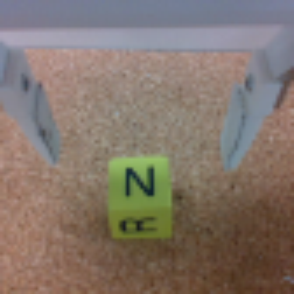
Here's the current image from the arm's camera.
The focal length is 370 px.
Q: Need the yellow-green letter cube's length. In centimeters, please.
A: 4.3 centimetres
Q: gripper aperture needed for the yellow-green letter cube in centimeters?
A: 2.9 centimetres
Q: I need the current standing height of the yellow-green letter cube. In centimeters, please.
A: 3.5 centimetres
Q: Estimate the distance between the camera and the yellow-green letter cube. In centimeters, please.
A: 19.8 centimetres
